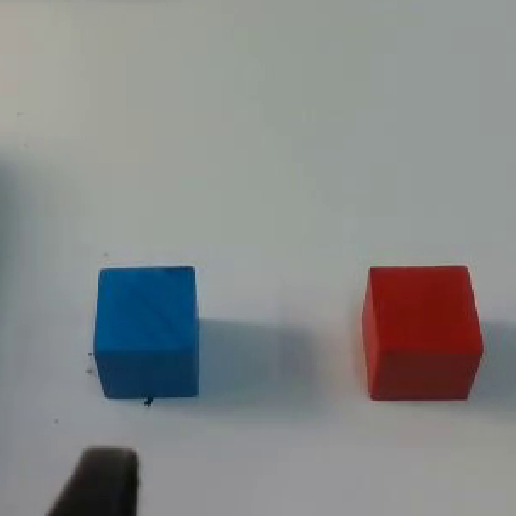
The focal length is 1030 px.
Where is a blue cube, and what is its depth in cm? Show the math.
Location: (148, 309)
Edge pixels: (145, 269), (145, 398)
Size in pixels = 398 - 269 = 129 px
True size ≈ 6.6 cm
Depth = focal length × true size / size in pixels = 1030 × 6.6 / 129 = 52.7 cm
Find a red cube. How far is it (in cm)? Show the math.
Location: (420, 314)
Edge pixels: (420, 266), (424, 397)
Size in pixels = √((424 - 420)² + (397 - 266)²) = 131 px
True size ≈ 6.5 cm
Depth = focal length × true size / size in pixels = 1030 × 6.5 / 131 = 51.1 cm
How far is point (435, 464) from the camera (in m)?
0.499
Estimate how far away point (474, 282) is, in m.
0.562
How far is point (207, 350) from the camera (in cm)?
54.5
